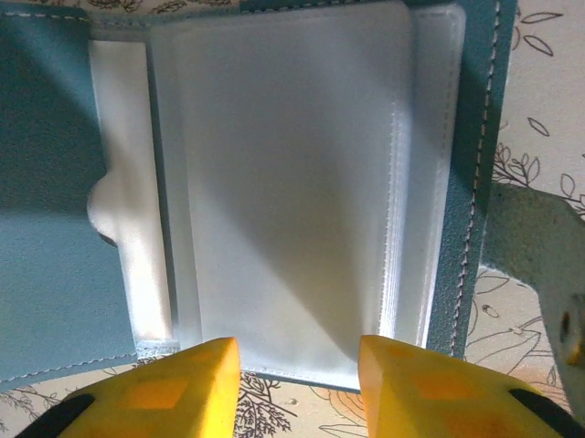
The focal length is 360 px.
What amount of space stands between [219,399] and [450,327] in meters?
0.06

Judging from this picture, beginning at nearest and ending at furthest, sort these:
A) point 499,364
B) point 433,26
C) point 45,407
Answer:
1. point 433,26
2. point 499,364
3. point 45,407

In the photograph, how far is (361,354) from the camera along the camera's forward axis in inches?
3.55

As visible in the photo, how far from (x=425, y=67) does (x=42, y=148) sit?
0.314 feet

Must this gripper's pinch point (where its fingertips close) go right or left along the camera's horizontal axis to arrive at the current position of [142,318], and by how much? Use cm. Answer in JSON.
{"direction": "left", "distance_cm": 4.9}

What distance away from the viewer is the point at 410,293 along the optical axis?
0.300 feet

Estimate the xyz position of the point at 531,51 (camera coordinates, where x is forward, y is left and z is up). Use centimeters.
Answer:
(7.6, -5.1, 3.6)

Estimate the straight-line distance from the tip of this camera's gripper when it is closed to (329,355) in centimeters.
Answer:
1.0

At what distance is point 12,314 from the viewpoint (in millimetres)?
101

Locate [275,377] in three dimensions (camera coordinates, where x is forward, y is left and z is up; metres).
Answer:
(0.105, 0.006, -0.047)

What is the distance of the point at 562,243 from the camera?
3.04 inches

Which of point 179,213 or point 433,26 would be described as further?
point 179,213

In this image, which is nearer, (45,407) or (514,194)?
(514,194)

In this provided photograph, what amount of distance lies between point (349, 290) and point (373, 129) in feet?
0.13

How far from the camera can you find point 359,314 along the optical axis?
0.09 meters

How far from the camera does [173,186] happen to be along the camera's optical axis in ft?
0.32

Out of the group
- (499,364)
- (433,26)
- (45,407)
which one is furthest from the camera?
(45,407)

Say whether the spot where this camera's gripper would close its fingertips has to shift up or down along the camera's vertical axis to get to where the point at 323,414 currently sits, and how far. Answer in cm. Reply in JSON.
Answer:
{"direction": "down", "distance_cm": 2.7}

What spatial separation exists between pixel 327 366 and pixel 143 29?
101 mm

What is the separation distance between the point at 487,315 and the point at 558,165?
0.132 ft

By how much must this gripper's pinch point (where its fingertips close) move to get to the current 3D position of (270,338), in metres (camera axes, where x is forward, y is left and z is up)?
(0.008, 0.008, 0.001)

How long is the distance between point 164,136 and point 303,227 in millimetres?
44

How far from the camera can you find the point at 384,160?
0.08m

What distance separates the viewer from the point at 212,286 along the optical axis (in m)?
0.10

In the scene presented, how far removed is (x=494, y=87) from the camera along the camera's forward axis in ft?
0.25

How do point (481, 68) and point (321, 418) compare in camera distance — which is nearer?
point (481, 68)

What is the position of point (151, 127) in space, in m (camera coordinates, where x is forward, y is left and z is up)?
(0.095, 0.039, 0.025)
